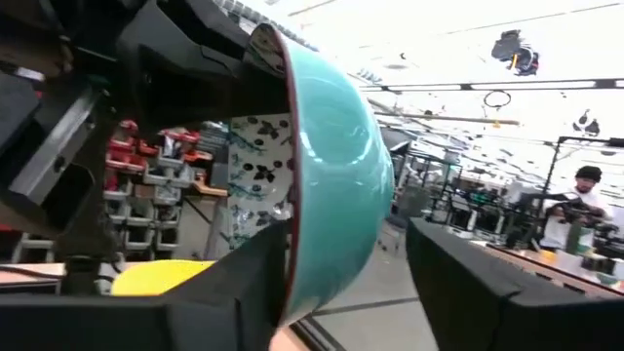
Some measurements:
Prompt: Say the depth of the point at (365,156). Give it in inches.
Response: Somewhere near 3.8 inches.

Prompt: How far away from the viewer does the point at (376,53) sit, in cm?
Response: About 503.9 centimeters from the camera.

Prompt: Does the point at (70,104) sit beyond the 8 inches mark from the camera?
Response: no

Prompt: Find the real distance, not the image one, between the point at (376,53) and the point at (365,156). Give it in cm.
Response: Around 542.9 centimeters.

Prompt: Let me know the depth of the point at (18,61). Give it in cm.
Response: Depth: 12.2 centimeters.

